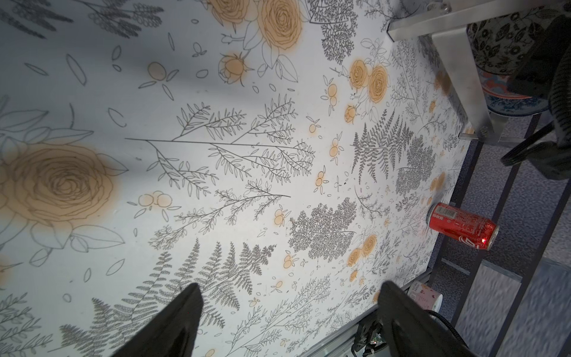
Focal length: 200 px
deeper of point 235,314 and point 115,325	point 235,314
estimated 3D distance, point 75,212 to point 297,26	19.4 cm
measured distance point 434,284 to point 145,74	87.8 cm
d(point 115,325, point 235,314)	10.1 cm
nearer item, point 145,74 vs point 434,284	point 145,74
